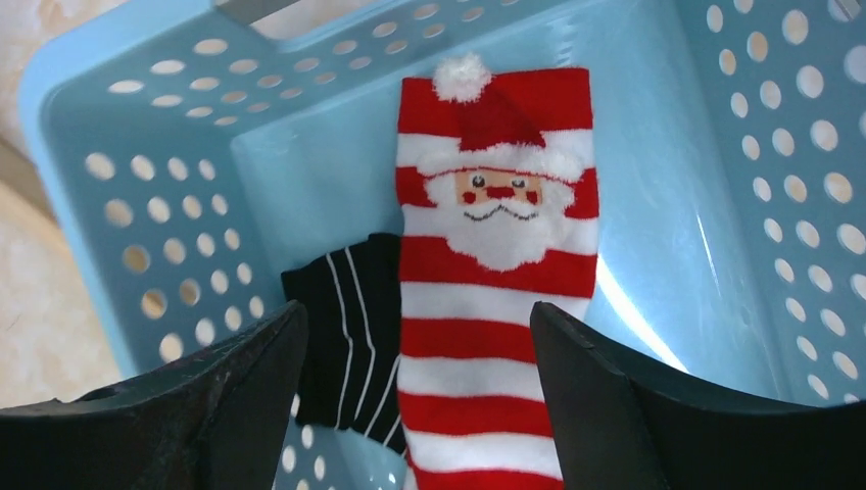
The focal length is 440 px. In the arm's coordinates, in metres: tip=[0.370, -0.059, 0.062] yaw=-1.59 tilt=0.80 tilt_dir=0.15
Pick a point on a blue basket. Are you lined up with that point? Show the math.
Blue basket: pixel (154, 204)
Going straight down, the gripper lands at: (436, 291)
Offset right in the image: about -0.087 m
Offset up in the image: about 0.034 m
Image right, in the arm's axes = (cos(yaw), sin(yaw)) = (cos(-1.59), sin(-1.59)) = (-0.019, -1.000)
Image up, in the arm's axes = (-sin(yaw), cos(yaw)) = (1.000, -0.019)
Move = offset right * image right + offset up * image up = -0.087 * (-0.019, -1.000) + 0.034 * (1.000, -0.019) = (0.036, 0.086) m
New position = tip + move = (0.370, -0.059) + (0.036, 0.086) = (0.406, 0.027) m
Distance to move = sqrt(0.036^2 + 0.086^2) = 0.093 m
Lined up (within 0.02 m)? 0.093 >= 0.02, so no
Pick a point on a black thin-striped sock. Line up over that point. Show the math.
Black thin-striped sock: pixel (347, 316)
Going straight down, the gripper lands at: (436, 291)
Offset right in the image: about -0.040 m
Offset up in the image: about -0.014 m
Image right, in the arm's axes = (cos(yaw), sin(yaw)) = (cos(-1.59), sin(-1.59)) = (-0.019, -1.000)
Image up, in the arm's axes = (-sin(yaw), cos(yaw)) = (1.000, -0.019)
Move = offset right * image right + offset up * image up = -0.040 * (-0.019, -1.000) + (-0.014) * (1.000, -0.019) = (-0.013, 0.040) m
New position = tip + move = (0.370, -0.059) + (-0.013, 0.040) = (0.357, -0.019) m
Distance to move = sqrt((-0.013)^2 + 0.040^2) = 0.042 m
Lined up to begin with (within 0.02 m)? 0.042 >= 0.02, so no
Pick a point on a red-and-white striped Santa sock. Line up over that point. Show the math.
Red-and-white striped Santa sock: pixel (490, 255)
Going straight down, the gripper lands at: (436, 291)
Offset right in the image: about 0.022 m
Offset up in the image: about 0.015 m
Image right, in the arm's axes = (cos(yaw), sin(yaw)) = (cos(-1.59), sin(-1.59)) = (-0.019, -1.000)
Image up, in the arm's axes = (-sin(yaw), cos(yaw)) = (1.000, -0.019)
Move = offset right * image right + offset up * image up = 0.022 * (-0.019, -1.000) + 0.015 * (1.000, -0.019) = (0.015, -0.022) m
New position = tip + move = (0.370, -0.059) + (0.015, -0.022) = (0.385, -0.081) m
Distance to move = sqrt(0.015^2 + (-0.022)^2) = 0.027 m
Lined up to begin with (within 0.02 m)? 0.027 >= 0.02, so no
